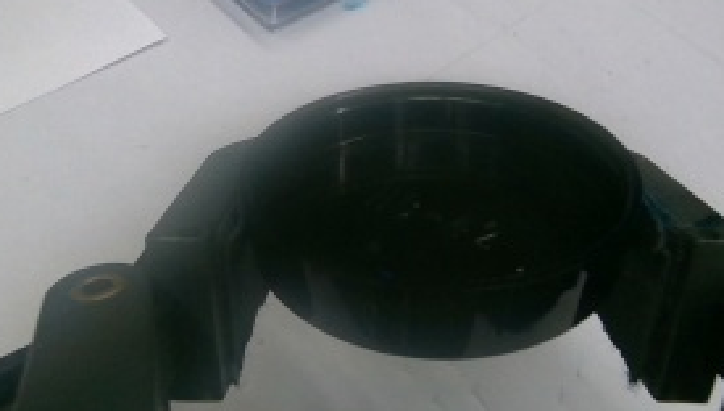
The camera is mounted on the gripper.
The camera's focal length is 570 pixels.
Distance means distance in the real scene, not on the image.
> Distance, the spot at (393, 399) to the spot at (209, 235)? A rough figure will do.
3 in.
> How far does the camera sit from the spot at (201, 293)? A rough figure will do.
3 in.
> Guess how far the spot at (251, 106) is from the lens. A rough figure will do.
7 in.
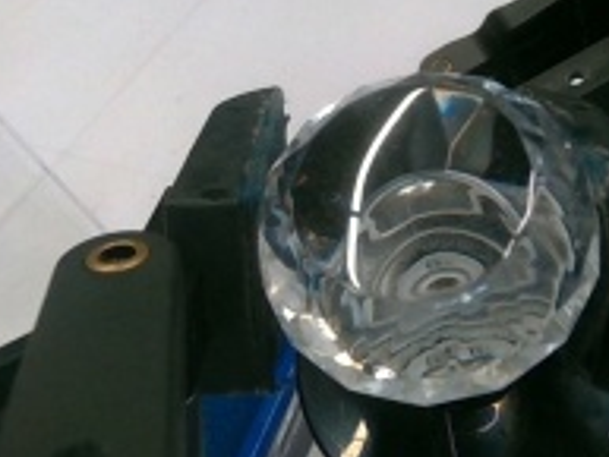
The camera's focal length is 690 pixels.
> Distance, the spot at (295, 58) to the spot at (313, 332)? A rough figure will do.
12 in.
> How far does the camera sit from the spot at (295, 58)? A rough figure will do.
14 in.
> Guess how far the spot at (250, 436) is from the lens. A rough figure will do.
8 in.
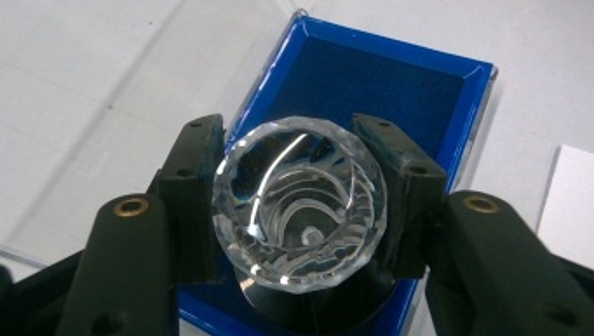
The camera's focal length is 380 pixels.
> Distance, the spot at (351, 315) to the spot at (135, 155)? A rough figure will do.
5 in.
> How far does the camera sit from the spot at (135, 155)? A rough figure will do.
7 in.
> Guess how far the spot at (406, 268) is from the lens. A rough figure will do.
4 in.
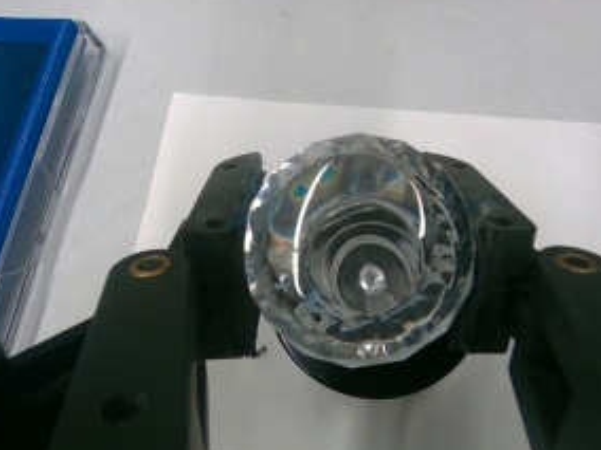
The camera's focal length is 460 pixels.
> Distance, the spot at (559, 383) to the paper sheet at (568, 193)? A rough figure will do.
3 in.
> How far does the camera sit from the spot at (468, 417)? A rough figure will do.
4 in.
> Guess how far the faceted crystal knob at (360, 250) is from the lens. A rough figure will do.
3 in.
